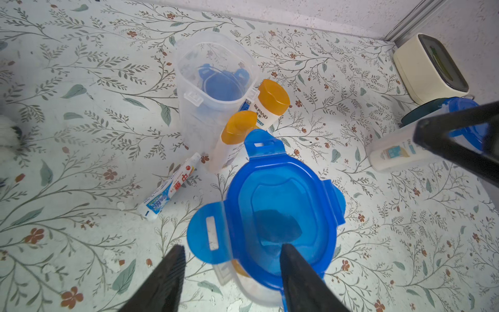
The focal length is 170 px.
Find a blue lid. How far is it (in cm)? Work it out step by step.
Location: (281, 206)
Edge pixels: (227, 191), (330, 260)
Apparent size = sqrt((330 - 227)^2 + (260 - 191)^2) = 124 px
Actual size: about 8.0 cm
Distance from the camera = focal length * actual size / apparent size = 170 * 8.0 / 124 = 11.0 cm
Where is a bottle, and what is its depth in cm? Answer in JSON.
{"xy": [241, 122], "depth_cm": 17.7}
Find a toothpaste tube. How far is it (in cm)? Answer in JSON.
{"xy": [149, 208], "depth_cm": 22.0}
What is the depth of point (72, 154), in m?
0.23
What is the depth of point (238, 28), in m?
0.40
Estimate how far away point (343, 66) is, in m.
0.46
